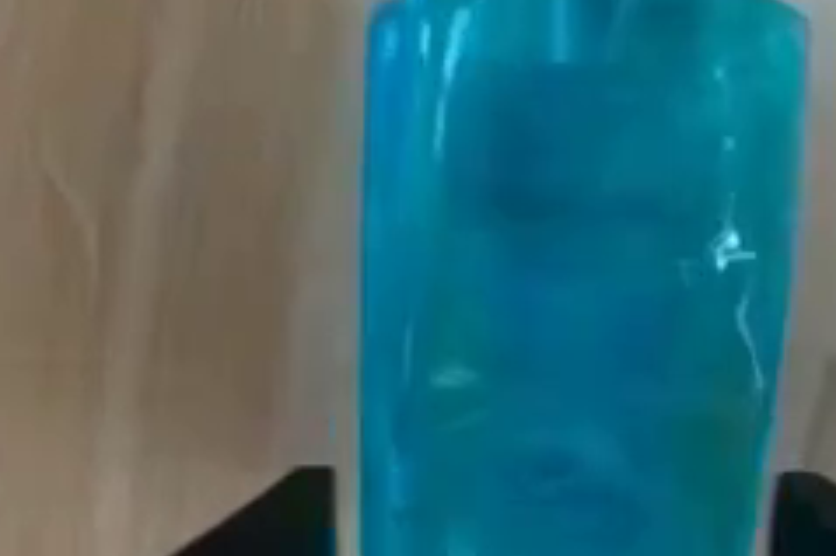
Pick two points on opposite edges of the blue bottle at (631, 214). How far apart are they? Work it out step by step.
Real size ≈ 3.6 cm
Edge pixels: (361, 208), (794, 218)
Apparent size = √((794 - 361)² + (218 - 208)²) = 433 px
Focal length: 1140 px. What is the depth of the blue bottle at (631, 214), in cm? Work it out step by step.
Depth = focal length × real size / apparent size = 1140 × 3.6 / 433 = 9.5 cm
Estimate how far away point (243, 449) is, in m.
0.115
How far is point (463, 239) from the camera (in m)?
0.089
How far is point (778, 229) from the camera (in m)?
0.095
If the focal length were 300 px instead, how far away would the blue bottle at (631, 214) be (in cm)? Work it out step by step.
Depth = focal length × real size / apparent size = 300 × 3.6 / 433 = 2.5 cm
